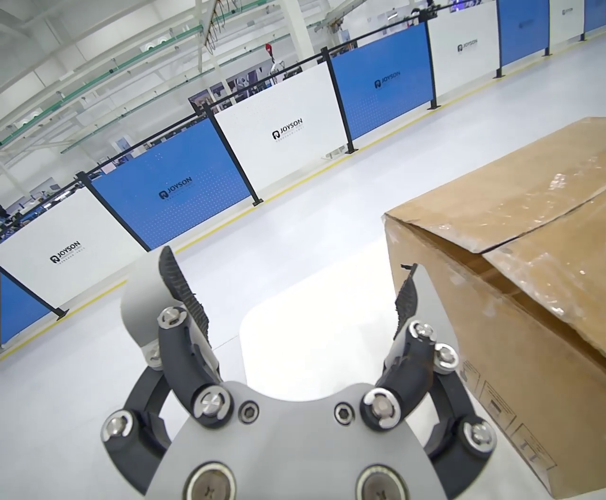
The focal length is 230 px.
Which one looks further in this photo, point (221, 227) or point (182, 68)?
point (182, 68)

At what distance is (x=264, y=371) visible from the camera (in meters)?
0.349

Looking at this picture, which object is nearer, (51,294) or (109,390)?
(109,390)

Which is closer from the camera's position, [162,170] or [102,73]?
[162,170]

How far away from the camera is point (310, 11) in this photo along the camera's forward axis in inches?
339.71

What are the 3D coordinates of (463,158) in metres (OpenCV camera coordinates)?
(1.413, -0.804, 1.827)

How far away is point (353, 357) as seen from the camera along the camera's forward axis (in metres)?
0.305

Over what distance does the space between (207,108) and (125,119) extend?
7514mm

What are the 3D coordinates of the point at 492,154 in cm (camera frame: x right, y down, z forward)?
(159.0, -81.1, 172.3)

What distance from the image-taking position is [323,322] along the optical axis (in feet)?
1.213

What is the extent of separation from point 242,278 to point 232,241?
0.651m

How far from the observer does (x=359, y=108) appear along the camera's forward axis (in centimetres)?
273.2

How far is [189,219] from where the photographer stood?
105.39 inches

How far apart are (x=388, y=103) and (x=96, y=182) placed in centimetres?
350.8

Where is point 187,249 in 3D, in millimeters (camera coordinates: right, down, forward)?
(-1212, -58, 2551)

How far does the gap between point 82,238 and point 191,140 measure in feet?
5.398

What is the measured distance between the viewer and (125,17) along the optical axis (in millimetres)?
5682

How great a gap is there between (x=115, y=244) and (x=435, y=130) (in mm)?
3885

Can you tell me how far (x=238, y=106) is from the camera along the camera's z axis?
7.607 feet

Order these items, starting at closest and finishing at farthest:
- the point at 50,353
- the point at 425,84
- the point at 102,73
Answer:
the point at 50,353 → the point at 425,84 → the point at 102,73

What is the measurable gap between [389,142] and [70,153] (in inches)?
386.66

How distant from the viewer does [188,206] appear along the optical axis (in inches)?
102.81

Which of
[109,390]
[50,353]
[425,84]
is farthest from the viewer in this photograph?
[425,84]
